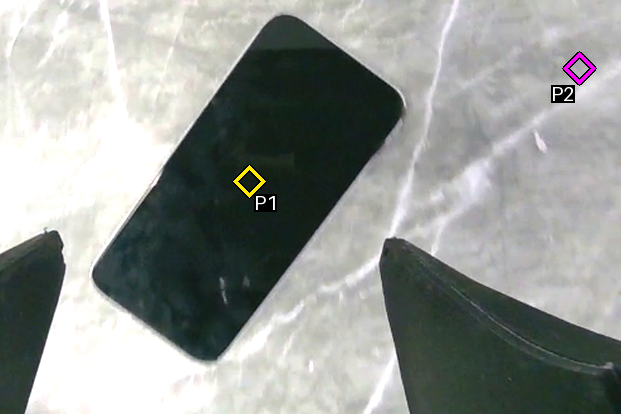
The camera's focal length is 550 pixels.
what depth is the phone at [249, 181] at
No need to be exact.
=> about 236 millimetres
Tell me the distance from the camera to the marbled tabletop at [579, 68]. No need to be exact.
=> about 227 millimetres
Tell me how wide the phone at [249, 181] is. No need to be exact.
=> about 70 millimetres
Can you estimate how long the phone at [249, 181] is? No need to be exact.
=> about 148 millimetres
